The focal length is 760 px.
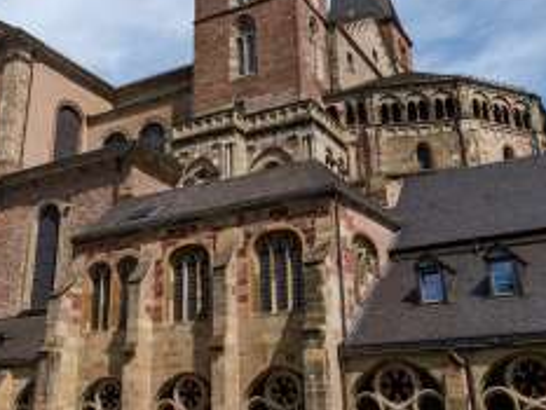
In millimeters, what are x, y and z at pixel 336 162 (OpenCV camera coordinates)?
(3248, -2317, 40850)

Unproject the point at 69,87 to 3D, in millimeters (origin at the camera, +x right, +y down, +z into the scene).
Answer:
(-12915, -7406, 46401)

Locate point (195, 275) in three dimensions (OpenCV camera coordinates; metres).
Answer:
(-2.76, 2.41, 26.73)

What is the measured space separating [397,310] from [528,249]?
179 inches

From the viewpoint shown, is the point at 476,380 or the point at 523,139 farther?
the point at 523,139

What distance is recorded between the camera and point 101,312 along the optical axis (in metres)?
28.4

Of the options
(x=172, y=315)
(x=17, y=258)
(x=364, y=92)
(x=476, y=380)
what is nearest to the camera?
(x=476, y=380)

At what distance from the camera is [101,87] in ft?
159

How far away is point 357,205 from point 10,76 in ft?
82.9

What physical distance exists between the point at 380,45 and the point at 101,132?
84.5ft

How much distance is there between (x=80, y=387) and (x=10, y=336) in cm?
675

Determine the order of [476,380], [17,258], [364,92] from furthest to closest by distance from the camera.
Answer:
[364,92] > [17,258] > [476,380]

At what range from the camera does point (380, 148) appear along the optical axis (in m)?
44.8

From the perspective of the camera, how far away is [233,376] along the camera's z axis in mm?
24046

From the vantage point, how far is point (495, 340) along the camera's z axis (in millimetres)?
21398

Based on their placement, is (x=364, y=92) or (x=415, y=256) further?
(x=364, y=92)

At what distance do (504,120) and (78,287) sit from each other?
94.3ft

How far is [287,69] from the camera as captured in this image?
4140cm

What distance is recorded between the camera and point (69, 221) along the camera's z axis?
35815mm

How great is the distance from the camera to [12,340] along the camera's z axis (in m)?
32.3

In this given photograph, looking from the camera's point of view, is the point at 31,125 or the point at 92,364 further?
the point at 31,125

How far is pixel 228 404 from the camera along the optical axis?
23.8 m

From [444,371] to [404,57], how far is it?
48.8 meters
